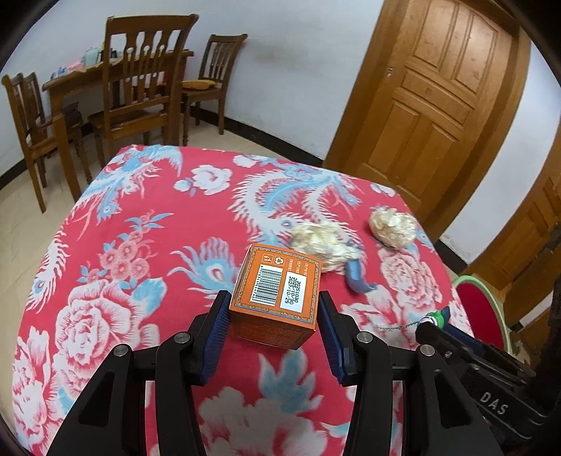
i need the depth for the red flowered tablecloth at pixel (123, 246)
Answer:
0.18 m
Guess how far the orange box at pixel (279, 293) is from the lens.
Answer:
0.11 m
Estimate how far from the lens the spot at (304, 293) is.
Answer:
0.11 m
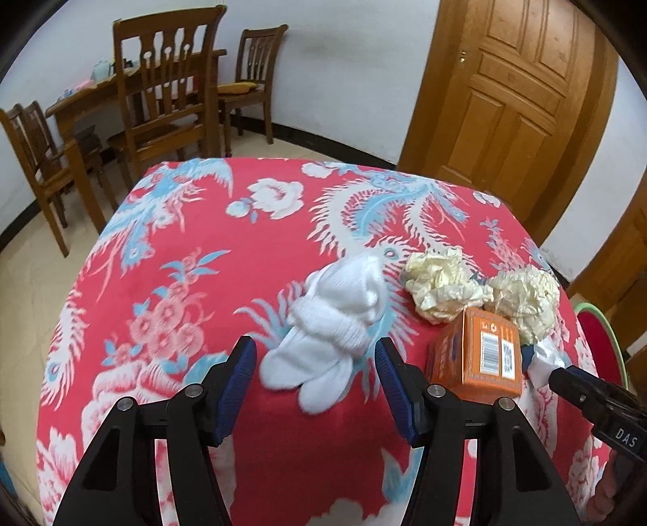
i need the depth for the spot at (246, 111)
Answer:
1.62 m
Guess how far the bench at pixel (170, 283) is from the lens.
Answer:
0.16 m
Estimate how far from the lens the spot at (390, 205) is.
Answer:
0.26 m
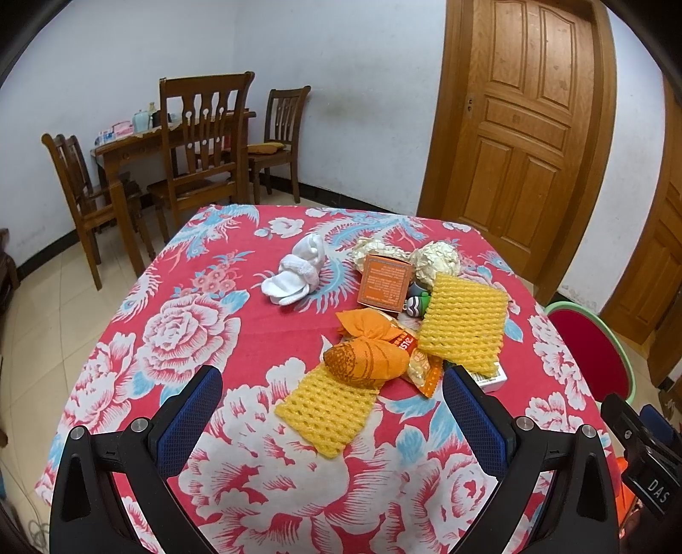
i need the depth for the white sock at pixel (298, 272)
Answer:
0.27 m
Guess how far the snack wrapper at pixel (421, 366) is from the lens.
Answer:
0.20 m
Estimate how far from the lens the orange box at pixel (383, 287) is.
Answer:
0.25 m
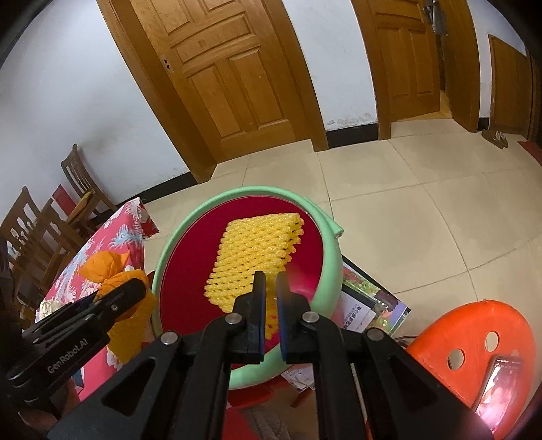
i need the depth for the spot at (414, 221)
Answer:
0.72 m
Guess how far the spot at (241, 326) is from the lens.
Answer:
0.08 m
Estimate how far from the lens the spot at (245, 110) is.
Answer:
1.29 m
